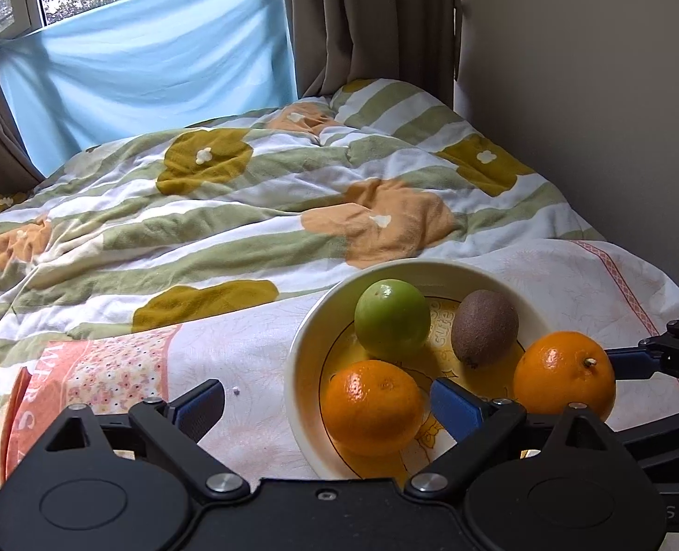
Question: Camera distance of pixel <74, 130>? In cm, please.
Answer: 100.6 centimetres

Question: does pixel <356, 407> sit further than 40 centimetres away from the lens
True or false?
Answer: false

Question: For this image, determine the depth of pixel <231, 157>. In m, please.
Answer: 0.753 metres

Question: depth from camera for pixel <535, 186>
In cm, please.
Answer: 65.6 centimetres

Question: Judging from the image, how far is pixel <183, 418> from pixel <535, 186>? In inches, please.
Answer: 30.5 inches

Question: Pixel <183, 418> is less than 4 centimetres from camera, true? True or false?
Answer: false

